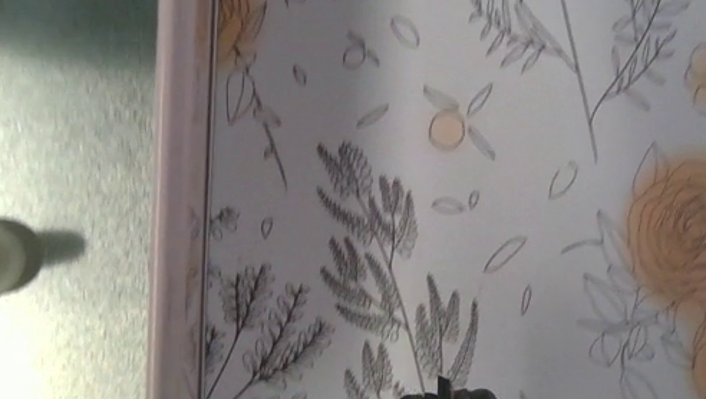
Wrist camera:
(1) Looking at this photo, is the spot at pixel column 656, row 142 farther from the camera than the spot at pixel column 58, row 184? Reply YES or NO.
Solution: YES.
(2) I'd like to know the distance between the spot at pixel column 273, row 95 and the spot at pixel column 568, row 302. Give it in m. Just the number.
Solution: 0.091
(3) Estimate the distance from the camera to the spot at pixel column 271, row 114. Give it in m. Just the number.
Solution: 0.145
(4) Camera distance of the spot at pixel column 568, row 302 in m? Just the number.
Solution: 0.156
(5) At what distance from the camera does the spot at pixel column 273, row 95 appear in m? Just the number.
Solution: 0.145
(6) I'd like the distance from the camera to the spot at pixel column 405, row 228. Give it in m. Just the number.
Solution: 0.150
(7) How far is the spot at pixel column 405, row 228 away from the spot at pixel column 512, row 312 in m? Just the number.
Solution: 0.036
